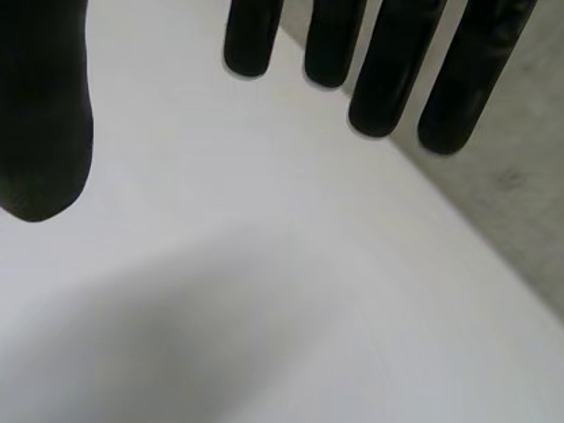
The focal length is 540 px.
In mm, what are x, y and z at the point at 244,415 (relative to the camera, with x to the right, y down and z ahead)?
(-20, 106, 283)

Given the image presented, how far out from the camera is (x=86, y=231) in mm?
297

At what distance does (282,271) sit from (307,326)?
1.74 inches

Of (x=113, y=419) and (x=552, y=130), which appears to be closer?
(x=113, y=419)

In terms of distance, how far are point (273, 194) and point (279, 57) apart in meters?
0.28

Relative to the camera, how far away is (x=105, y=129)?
37.6 cm

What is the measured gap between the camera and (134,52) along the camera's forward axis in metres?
0.47

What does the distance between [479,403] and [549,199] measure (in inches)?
11.03

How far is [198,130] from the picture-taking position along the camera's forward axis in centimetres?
44.5

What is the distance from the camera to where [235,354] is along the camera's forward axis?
30.6 cm

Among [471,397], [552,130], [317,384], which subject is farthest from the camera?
[552,130]

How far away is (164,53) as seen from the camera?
1.651ft

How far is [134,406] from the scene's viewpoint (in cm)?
25.1

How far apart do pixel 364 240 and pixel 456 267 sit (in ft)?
0.42

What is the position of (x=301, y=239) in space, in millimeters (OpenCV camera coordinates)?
(15, 21, 423)

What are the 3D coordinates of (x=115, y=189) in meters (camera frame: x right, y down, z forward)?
(-0.106, -0.014, 0.338)

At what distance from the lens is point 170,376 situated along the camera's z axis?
27.2 cm

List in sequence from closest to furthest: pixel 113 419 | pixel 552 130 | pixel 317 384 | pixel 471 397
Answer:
pixel 113 419 → pixel 317 384 → pixel 471 397 → pixel 552 130

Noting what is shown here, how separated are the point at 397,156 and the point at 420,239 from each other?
0.493ft

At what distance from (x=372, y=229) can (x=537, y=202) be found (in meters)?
0.23

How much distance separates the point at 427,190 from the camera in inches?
25.19

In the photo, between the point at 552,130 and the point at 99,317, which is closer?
the point at 99,317
